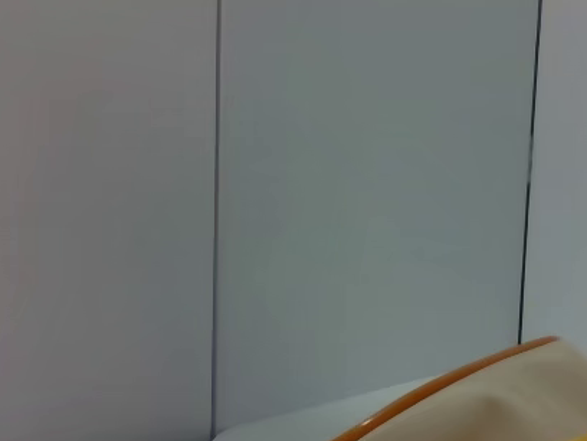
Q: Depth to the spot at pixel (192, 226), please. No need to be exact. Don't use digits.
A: five hundred fifty millimetres
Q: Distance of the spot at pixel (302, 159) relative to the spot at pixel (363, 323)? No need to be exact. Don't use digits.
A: one hundred forty-four millimetres
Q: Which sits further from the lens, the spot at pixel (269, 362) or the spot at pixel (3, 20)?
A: the spot at pixel (269, 362)
